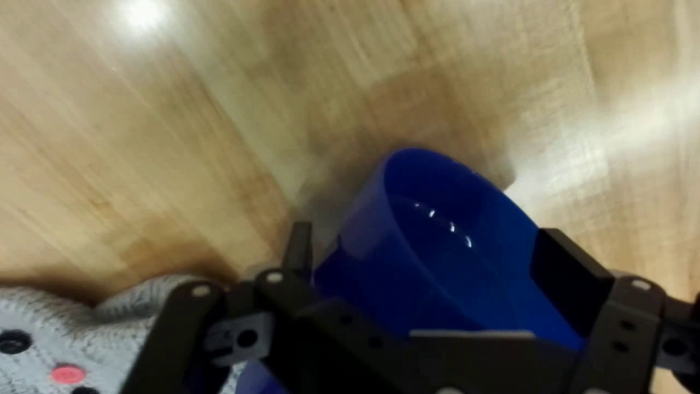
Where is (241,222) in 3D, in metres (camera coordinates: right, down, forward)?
(-0.055, 0.013, 0.203)

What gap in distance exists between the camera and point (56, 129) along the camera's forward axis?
0.177m

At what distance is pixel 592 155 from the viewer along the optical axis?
169 mm

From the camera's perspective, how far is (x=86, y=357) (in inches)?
9.17

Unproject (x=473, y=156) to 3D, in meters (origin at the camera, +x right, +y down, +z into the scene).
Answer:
(0.053, -0.017, 0.173)

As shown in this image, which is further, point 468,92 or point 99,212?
point 99,212

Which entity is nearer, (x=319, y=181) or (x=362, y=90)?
(x=362, y=90)

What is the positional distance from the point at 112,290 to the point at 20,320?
0.048 meters

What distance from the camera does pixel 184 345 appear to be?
86mm

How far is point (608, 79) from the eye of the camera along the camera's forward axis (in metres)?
0.150

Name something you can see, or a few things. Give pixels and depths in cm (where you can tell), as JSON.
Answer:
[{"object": "grey knitted toy", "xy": [81, 339], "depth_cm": 22.6}, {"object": "cup", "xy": [372, 262]}]

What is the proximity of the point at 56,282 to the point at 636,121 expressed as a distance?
30.6cm

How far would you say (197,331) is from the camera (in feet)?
0.296

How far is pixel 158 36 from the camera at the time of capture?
0.151 m

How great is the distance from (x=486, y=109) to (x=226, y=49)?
4.11 inches

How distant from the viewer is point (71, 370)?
24.3cm

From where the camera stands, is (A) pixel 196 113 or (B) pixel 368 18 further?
(A) pixel 196 113

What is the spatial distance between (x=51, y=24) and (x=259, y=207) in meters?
0.108
